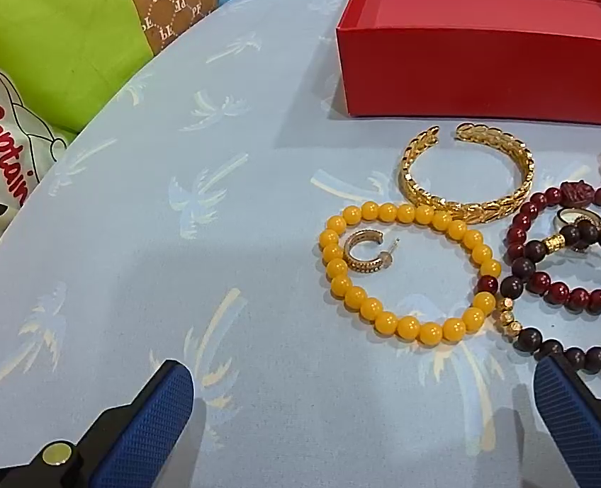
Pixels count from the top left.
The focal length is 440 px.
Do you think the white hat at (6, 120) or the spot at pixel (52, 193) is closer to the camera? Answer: The spot at pixel (52, 193)
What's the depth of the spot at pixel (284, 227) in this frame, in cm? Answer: 17.8cm
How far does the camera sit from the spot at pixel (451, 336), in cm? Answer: 13.0cm
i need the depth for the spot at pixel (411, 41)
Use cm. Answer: 17.5cm
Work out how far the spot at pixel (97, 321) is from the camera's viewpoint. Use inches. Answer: 6.5in
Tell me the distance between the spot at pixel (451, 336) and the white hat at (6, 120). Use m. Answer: 0.330m
